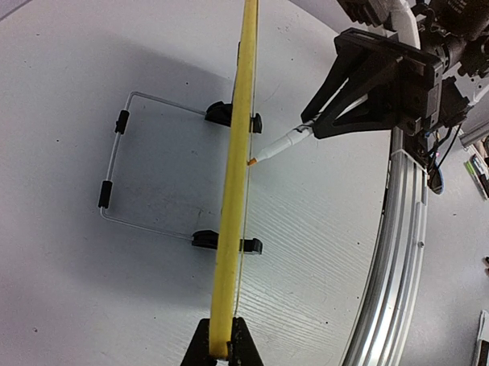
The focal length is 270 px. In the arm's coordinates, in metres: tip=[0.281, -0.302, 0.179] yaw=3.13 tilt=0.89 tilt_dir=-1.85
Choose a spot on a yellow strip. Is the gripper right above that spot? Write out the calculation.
Yellow strip: at (221, 317)
Spot straight below the gripper: (169, 308)
Gap right in the image ~ -0.012 m, after correcting for the viewing angle (in raw pixels, the point is right of the landing spot)
Gap up in the image ~ 0.006 m, after correcting for the viewing angle (in raw pixels, the point is below the landing spot)
Image right, in the arm's axes = (cos(yaw), sin(yaw)) = (cos(3.13), sin(3.13)) = (-1.000, 0.012)
Image up, in the arm's axes = (-sin(yaw), cos(yaw)) = (-0.012, -1.000)
Move = gap right * image right + gap up * image up = -0.012 * (-1.000, 0.012) + 0.006 * (-0.012, -1.000) = (0.012, -0.006) m
Target = tip + move = (0.281, -0.302) + (0.012, -0.006) = (0.293, -0.308) m
Distance to move = sqrt(0.012**2 + (-0.006)**2) = 0.013 m
Lined up (within 0.02 m)? 0.013 < 0.02, so yes
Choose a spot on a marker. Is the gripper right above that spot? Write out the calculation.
Marker: at (304, 130)
Spot straight below the gripper: (169, 308)
Gap right in the image ~ 0.074 m
Gap up in the image ~ 0.126 m
Image right, in the arm's axes = (cos(yaw), sin(yaw)) = (cos(3.13), sin(3.13)) = (-1.000, 0.012)
Image up, in the arm's axes = (-sin(yaw), cos(yaw)) = (-0.012, -1.000)
Move = gap right * image right + gap up * image up = 0.074 * (-1.000, 0.012) + 0.126 * (-0.012, -1.000) = (-0.076, -0.125) m
Target = tip + move = (0.281, -0.302) + (-0.076, -0.125) = (0.205, -0.427) m
Distance to move = sqrt((-0.076)**2 + (-0.125)**2) = 0.146 m
Lined up (within 0.02 m)? 0.146 >= 0.02, so no
